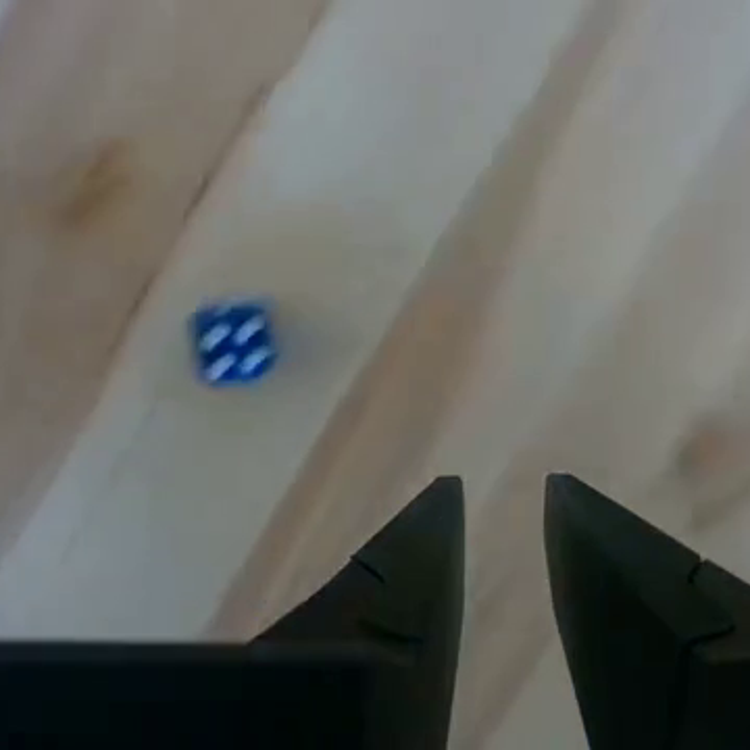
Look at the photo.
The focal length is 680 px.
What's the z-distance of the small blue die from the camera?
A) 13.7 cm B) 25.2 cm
A) 13.7 cm
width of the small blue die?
1.5 cm
